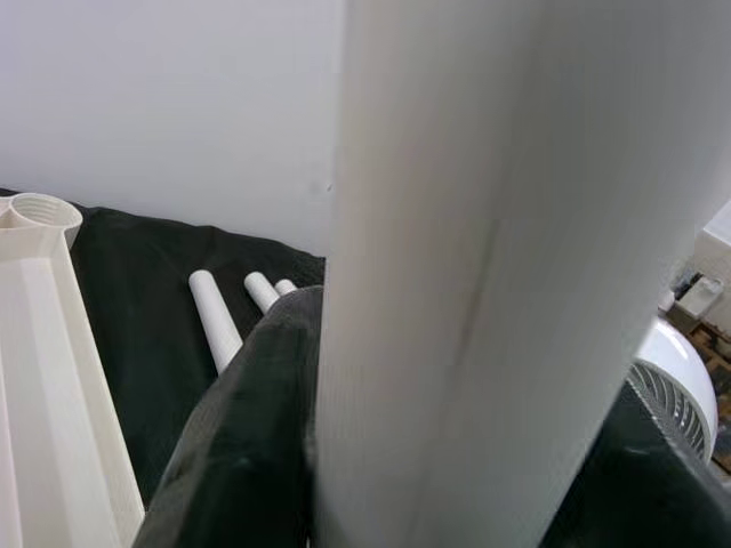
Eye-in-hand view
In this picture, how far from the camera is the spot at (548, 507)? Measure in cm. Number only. 6.5
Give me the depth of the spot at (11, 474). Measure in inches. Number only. 9.6
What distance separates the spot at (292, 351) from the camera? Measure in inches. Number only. 2.7
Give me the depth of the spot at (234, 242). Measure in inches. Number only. 23.9
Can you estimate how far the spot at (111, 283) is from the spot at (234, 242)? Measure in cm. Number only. 21.0
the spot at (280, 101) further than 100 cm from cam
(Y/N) N
